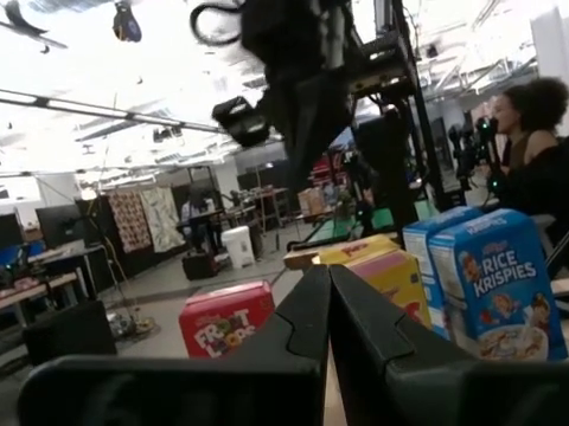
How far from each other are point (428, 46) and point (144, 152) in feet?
13.861

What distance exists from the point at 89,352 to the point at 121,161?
9.974 feet

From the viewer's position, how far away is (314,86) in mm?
316

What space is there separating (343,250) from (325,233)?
1847 mm

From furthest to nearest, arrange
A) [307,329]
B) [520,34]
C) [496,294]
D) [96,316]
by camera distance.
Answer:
[520,34], [96,316], [496,294], [307,329]

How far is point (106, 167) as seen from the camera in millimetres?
5504

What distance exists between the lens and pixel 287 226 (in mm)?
6202

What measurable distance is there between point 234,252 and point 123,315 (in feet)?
6.306

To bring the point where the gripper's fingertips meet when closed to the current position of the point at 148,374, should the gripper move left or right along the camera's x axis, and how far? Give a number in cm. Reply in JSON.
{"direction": "left", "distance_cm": 2.6}

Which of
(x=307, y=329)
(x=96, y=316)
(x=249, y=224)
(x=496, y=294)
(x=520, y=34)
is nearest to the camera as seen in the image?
(x=307, y=329)

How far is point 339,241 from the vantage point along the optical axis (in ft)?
6.313

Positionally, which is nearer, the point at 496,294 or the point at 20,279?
the point at 496,294

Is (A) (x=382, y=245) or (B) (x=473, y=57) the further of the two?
(B) (x=473, y=57)

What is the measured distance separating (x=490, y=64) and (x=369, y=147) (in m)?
5.178

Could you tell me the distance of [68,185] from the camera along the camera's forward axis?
207.45 inches

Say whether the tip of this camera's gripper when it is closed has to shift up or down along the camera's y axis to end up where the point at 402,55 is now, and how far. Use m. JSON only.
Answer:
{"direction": "up", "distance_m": 0.145}

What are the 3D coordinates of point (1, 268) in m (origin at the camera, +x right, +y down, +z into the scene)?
(-2.622, 0.513, 3.607)

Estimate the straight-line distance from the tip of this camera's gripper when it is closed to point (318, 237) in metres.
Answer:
2.031

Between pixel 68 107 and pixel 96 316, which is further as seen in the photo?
pixel 68 107

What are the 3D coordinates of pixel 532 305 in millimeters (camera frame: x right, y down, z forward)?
(199, 75, 299)

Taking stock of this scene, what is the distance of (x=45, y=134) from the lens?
5168 mm

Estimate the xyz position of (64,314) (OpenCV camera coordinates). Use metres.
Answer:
(-1.849, 0.854, 3.259)

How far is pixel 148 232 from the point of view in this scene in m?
5.575

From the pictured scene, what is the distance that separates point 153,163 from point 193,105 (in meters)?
1.051

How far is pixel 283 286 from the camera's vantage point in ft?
14.899

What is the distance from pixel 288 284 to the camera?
4.596 meters

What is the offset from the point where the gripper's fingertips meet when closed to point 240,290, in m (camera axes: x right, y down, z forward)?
(-0.050, 0.044, 0.206)
